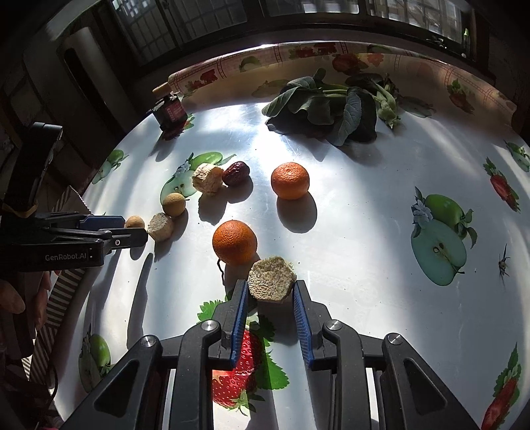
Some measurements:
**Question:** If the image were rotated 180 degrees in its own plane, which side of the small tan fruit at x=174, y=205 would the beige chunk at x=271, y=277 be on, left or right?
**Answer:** left

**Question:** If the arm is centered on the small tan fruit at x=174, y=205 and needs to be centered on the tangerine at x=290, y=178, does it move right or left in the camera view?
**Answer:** right

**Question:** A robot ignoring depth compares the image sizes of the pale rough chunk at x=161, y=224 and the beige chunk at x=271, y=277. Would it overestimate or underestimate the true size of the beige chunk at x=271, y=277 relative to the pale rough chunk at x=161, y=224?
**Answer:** overestimate

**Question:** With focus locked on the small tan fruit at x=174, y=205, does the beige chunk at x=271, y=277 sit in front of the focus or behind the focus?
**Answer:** in front of the focus

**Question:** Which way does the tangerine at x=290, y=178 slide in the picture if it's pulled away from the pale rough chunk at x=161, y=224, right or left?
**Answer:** right

